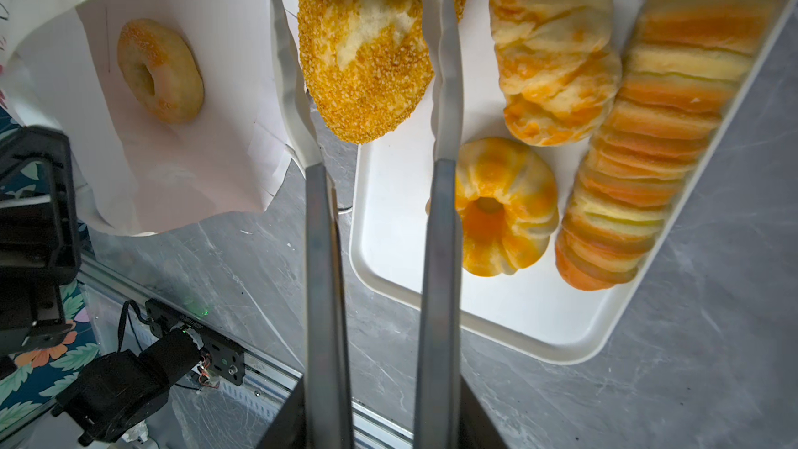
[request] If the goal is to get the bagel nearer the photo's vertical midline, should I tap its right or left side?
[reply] left
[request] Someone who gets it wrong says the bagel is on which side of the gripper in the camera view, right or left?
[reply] right
